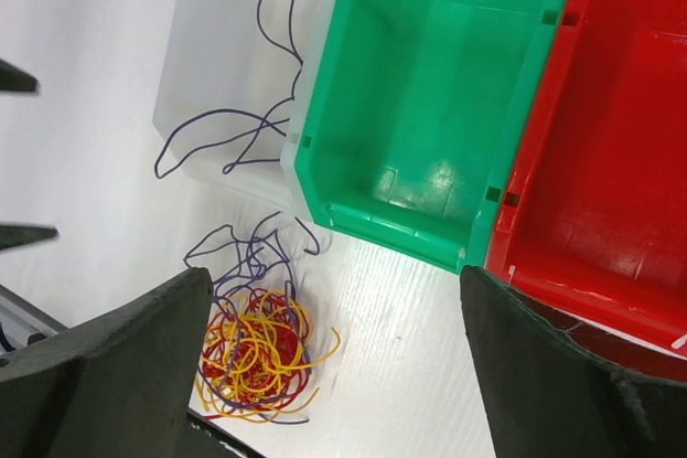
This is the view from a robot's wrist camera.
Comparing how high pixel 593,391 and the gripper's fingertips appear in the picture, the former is lower.
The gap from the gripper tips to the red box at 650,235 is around 22.9 centimeters.
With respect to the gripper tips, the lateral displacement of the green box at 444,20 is 7.5 centimeters right.
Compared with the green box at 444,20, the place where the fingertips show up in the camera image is lower.
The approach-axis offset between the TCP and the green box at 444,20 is 22.7 centimeters.
